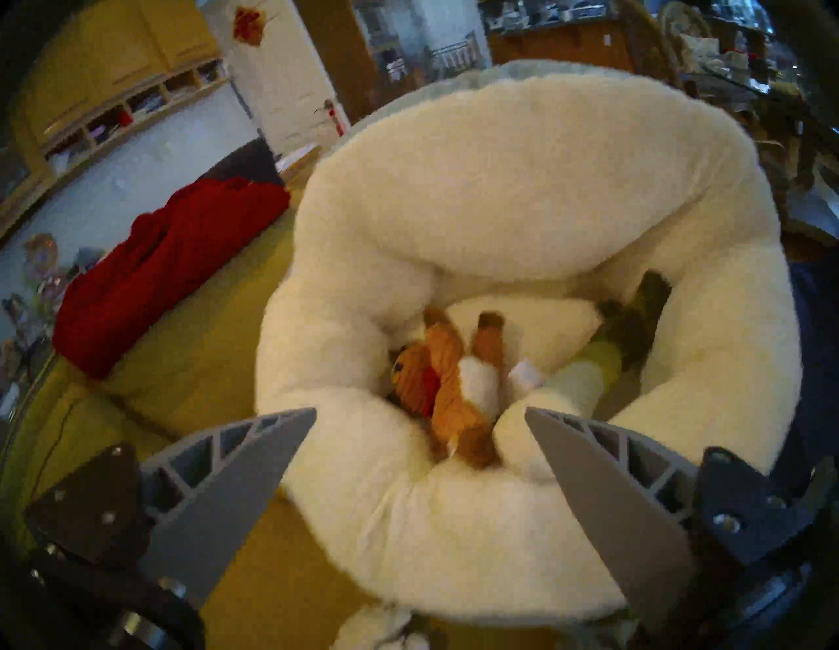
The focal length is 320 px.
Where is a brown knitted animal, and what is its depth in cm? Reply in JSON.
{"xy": [461, 405], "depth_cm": 25.2}
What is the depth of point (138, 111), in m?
1.271
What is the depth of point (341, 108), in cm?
211.5
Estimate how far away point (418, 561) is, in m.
0.166
